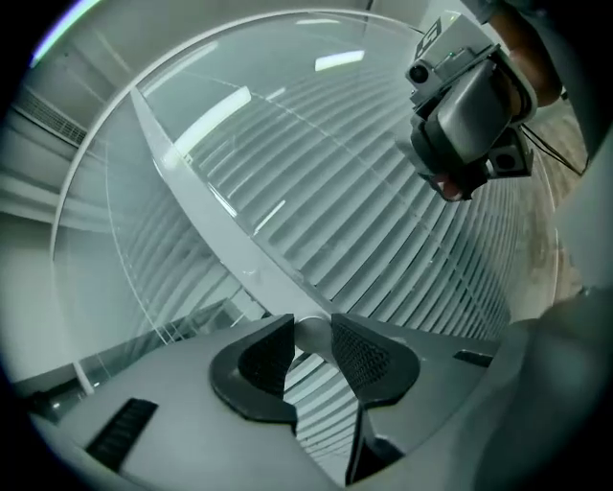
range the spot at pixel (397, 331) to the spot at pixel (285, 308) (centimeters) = 8
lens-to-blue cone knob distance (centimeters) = blue cone knob not visible
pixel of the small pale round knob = (311, 334)
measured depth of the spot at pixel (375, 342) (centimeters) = 6
